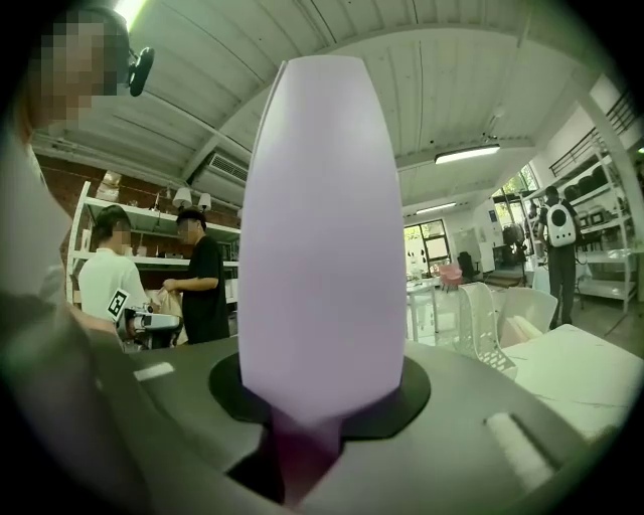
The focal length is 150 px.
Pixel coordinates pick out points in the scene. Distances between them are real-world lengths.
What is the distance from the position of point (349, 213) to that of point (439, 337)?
276.0 cm

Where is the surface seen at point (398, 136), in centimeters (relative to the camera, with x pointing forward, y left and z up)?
(178.0, -112.7, 169.1)

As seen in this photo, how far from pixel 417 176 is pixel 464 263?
3.489m

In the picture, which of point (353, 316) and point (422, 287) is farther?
point (422, 287)

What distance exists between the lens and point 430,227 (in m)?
4.608

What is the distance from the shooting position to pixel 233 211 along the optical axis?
261.8cm

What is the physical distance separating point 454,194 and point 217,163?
17.621 ft

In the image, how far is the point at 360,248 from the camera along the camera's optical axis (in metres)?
0.043

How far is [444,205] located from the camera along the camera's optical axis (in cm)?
365.6

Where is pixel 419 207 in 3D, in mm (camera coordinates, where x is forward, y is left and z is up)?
(3998, -2882, 1304)

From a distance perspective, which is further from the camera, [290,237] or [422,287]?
[422,287]

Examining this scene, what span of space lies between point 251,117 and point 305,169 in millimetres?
2087

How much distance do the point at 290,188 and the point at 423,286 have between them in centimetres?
256.7

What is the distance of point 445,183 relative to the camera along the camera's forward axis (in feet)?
10.039

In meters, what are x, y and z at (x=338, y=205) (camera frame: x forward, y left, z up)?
(0.044, -0.005, 0.014)

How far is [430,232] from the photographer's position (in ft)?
15.196

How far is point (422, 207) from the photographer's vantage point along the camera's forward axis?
398.7cm

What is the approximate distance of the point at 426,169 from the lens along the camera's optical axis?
2.544 meters

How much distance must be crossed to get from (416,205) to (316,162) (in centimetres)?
485.0

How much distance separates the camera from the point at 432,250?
4.631 meters
